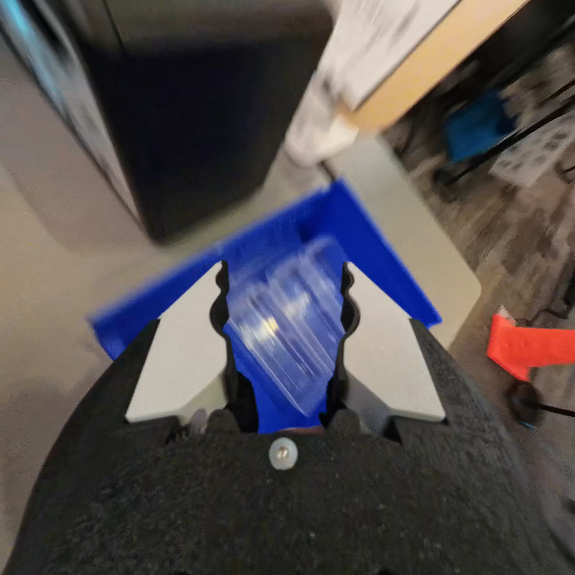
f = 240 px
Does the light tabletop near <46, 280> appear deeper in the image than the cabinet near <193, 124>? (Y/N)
Y
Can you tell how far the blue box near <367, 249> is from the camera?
Measured from the camera, the blue box near <367, 249> is 30.9cm away.
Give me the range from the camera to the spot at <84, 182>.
The spot at <84, 182> appears at a camera distance of 27.4cm.
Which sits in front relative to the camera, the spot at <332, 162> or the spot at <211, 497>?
Comparing how far the spot at <332, 162> and the spot at <211, 497> are from the camera, the nearer is the spot at <211, 497>.
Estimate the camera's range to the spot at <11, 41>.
The depth of the spot at <11, 41> is 24.8cm.
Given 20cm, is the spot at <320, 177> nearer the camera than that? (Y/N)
N
